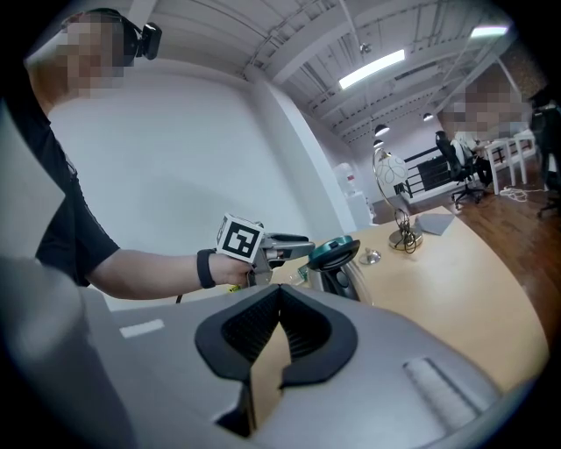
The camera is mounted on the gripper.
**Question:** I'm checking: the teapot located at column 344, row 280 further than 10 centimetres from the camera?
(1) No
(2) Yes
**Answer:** 2

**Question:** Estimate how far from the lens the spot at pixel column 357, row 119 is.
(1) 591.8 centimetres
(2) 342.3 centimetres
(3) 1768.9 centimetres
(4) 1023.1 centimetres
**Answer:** 2

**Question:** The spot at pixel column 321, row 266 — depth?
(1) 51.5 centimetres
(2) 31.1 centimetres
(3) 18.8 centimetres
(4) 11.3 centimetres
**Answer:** 3

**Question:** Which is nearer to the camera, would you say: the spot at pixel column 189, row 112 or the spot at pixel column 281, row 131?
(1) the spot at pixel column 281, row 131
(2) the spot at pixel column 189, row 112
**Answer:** 2

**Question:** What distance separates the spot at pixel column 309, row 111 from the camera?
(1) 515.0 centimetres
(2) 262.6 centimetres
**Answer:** 2

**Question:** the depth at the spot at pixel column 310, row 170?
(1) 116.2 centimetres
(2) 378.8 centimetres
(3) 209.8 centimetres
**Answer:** 1

